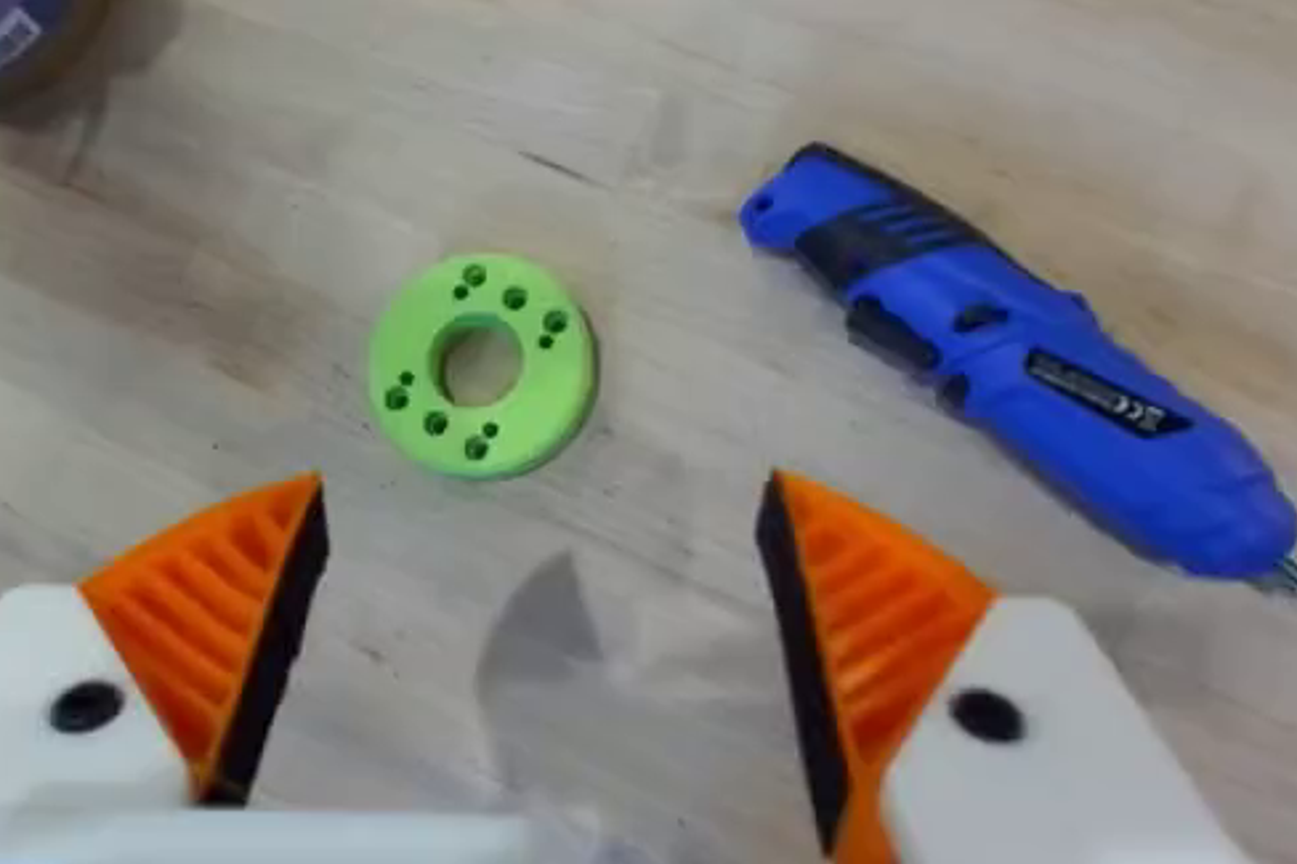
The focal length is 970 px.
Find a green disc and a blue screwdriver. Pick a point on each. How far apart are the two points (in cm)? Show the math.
Green disc: at (482, 365), depth ≈ 39.4 cm
Blue screwdriver: at (1016, 352), depth ≈ 31.7 cm
Offset across the image ≈ 17.6 cm
Depth offset = 39.4 − 31.7 = 7.7 cm
Straight-line distance = √(offset across the image² + depth offset²) = √(17.6² + 7.7²) = 19.2 cm
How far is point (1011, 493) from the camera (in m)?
0.349
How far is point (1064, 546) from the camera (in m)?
0.343
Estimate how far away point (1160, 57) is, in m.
0.364
